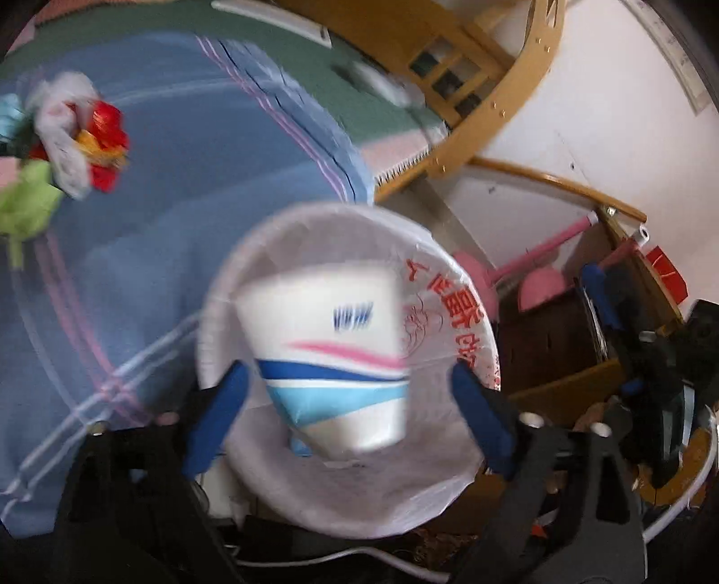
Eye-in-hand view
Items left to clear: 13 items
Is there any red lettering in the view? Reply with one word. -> Yes
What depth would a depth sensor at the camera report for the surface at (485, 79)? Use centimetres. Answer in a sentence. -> The camera sees the surface at (485, 79) at a depth of 76.9 centimeters.
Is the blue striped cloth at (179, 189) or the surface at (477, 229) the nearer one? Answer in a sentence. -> Between the blue striped cloth at (179, 189) and the surface at (477, 229), the lens is nearest to the blue striped cloth at (179, 189).
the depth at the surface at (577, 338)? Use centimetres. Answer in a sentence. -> The camera is separated from the surface at (577, 338) by 70.6 centimeters.
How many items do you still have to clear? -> I still have 13 items to clear.
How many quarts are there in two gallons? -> Eight quarts
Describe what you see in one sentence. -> A white cup with pink and blue stripes is between my gripper's fingers above a lined bin, next to a blue striped cloth with some colorful crumpled wrappers on it.
